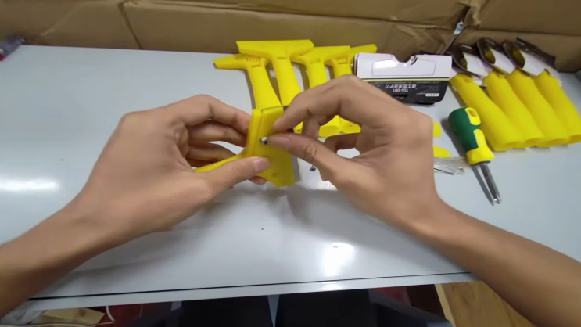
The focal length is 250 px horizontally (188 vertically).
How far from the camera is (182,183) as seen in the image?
135 millimetres

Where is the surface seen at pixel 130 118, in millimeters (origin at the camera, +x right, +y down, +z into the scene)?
(-81, -29, 133)

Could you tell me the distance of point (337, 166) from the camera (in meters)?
0.15

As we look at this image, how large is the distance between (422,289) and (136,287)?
119.8 cm

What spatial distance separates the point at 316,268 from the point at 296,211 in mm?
70

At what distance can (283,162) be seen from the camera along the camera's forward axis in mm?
207

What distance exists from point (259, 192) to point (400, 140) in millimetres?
148

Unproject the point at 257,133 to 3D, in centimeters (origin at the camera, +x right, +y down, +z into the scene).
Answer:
(-2.1, -2.4, 16.8)

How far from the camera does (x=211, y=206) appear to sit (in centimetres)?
22.7

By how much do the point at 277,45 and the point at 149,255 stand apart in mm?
339

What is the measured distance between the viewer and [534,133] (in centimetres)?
29.9

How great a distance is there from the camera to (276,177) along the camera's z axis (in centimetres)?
21.0

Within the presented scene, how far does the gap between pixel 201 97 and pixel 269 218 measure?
139 mm

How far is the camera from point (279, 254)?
8.14 inches

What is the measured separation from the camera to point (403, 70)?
0.33 metres

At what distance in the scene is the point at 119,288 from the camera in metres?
0.18

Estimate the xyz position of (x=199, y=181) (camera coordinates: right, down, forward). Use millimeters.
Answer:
(-51, 14, 140)
